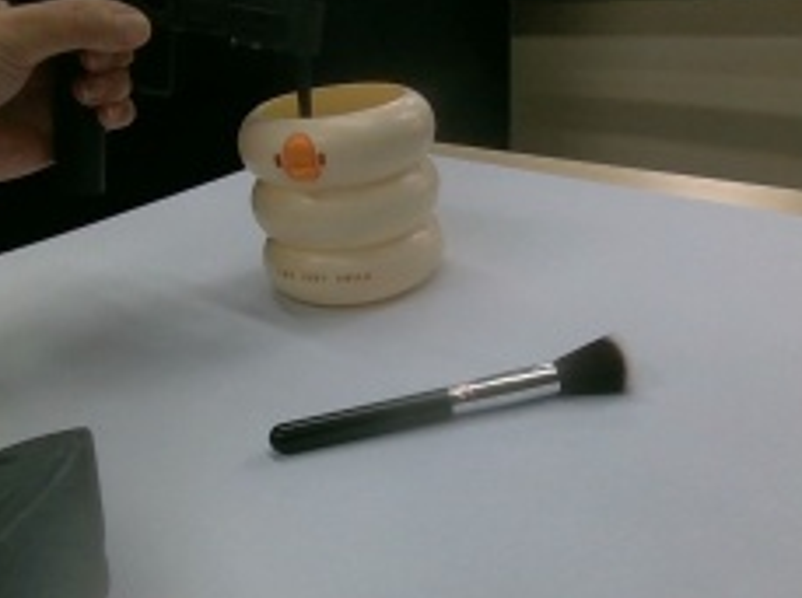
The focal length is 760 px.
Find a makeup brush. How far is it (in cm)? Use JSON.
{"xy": [586, 372], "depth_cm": 31.1}
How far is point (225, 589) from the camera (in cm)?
24.7
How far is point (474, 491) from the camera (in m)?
0.27
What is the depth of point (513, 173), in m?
0.58
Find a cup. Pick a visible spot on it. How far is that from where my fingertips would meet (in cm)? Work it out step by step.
Where the fingertips would meet: pixel (458, 449), depth ≈ 11.2 cm
Cup: pixel (344, 194), depth ≈ 37.3 cm
Ahead = object depth - fingertip depth = 37.3 - 11.2 = 26.1 cm
Right of the fingertips ≈ -3.5 cm
Down from the fingertips ≈ -11.0 cm
Distance = √(ahead² + right² + down²) = √(26.1² + (-3.5)² + (-11.0)²) = 28.5 cm
